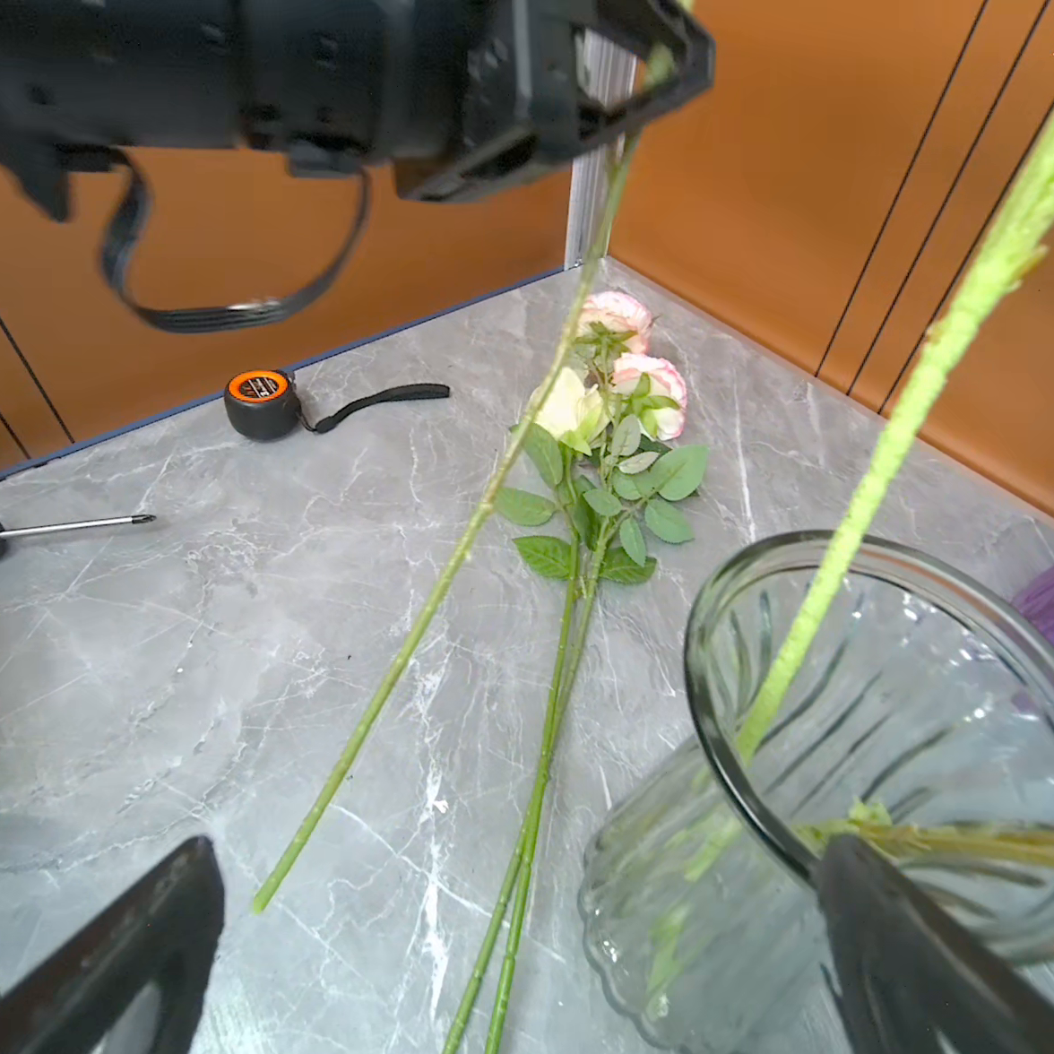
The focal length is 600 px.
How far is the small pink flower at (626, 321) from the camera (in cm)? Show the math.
Real size ≈ 6.2 cm
Edges: (584, 308), (651, 330)
Size in the image = √((651 − 584)² + (330 − 308)²) = 71 px
Distance = focal length × real size ÷ size in the image = 600 × 6.2 ÷ 71 = 52.4 cm
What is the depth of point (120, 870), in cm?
30.1
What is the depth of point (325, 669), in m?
0.38
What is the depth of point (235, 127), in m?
0.14
